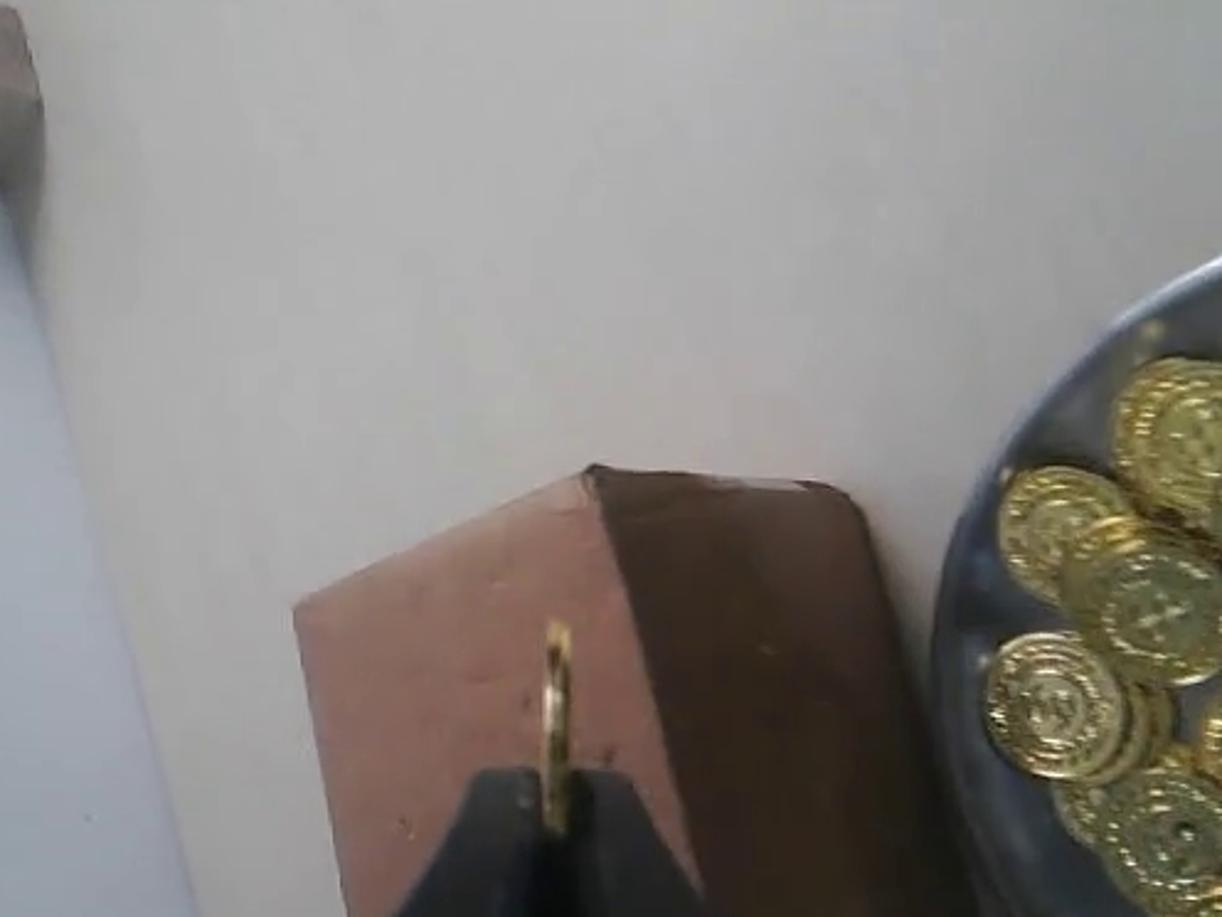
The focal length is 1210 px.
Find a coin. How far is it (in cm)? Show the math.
Location: (1050, 504)
Edges: (1011, 570), (1088, 471)
Size in pixels = sqrt((1088 - 1011)**2 + (570 - 471)**2) = 125 px
Actual size ~ 3.0 cm
Depth = focal length * actual size / size in pixels = 1210 * 3.0 / 125 = 29.0 cm
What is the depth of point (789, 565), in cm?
31.6
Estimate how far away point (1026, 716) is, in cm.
30.2
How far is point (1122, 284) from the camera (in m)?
0.294
